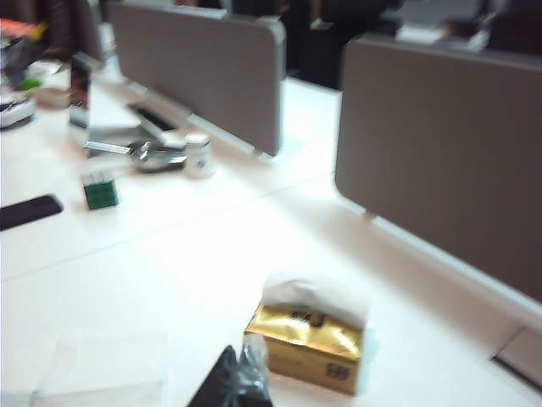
<question>What's the grasp width for the box located at (x=317, y=351)?</question>
<answer>7.7 cm</answer>
<question>Compute the real length of the box located at (x=317, y=351).</question>
<answer>13.0 cm</answer>
<question>From the camera, how far is the box located at (x=317, y=351)?</question>
<answer>42.2 cm</answer>
